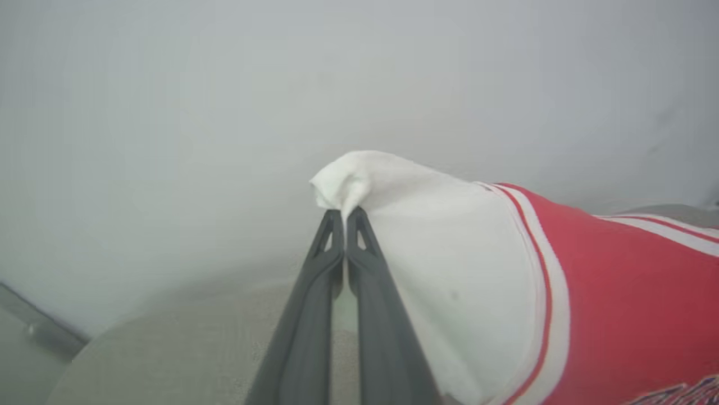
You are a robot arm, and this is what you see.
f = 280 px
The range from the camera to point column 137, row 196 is four hundred fifty-nine millimetres.
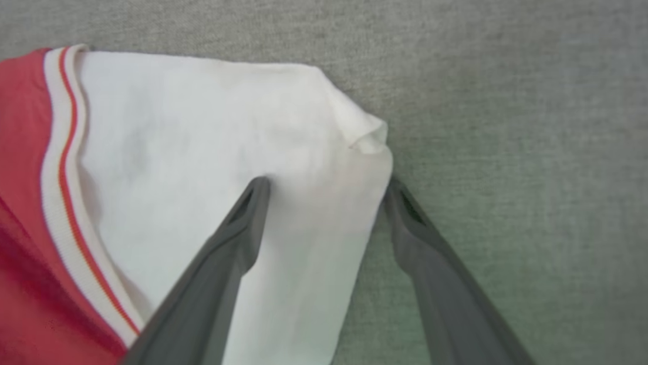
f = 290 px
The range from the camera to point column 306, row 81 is ninety-five millimetres.
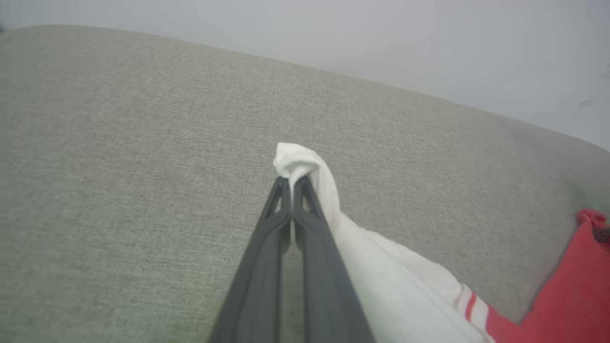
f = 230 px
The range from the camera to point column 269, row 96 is two hundred forty-nine millimetres.
